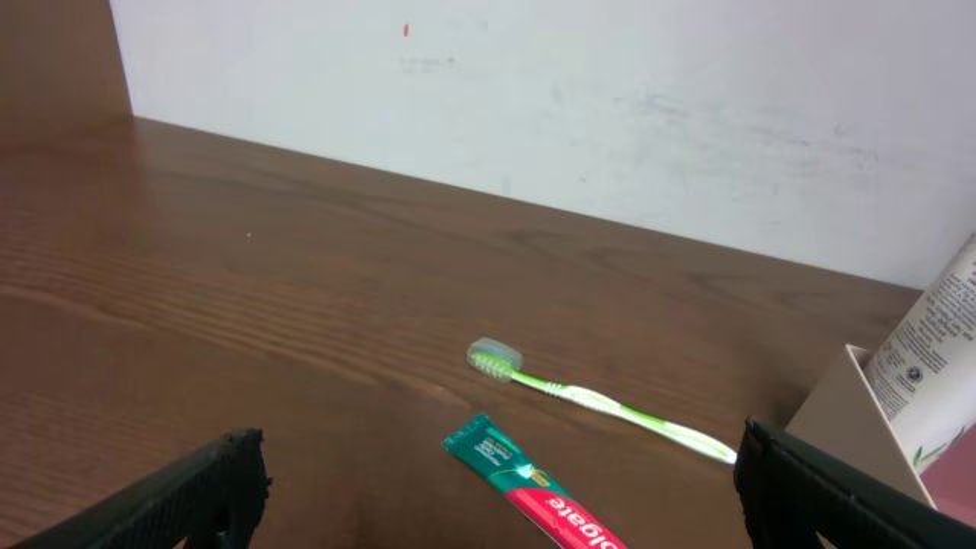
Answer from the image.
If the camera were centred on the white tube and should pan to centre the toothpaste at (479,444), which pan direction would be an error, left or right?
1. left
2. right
2. right

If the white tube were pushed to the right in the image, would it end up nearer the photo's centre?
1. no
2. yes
1. no

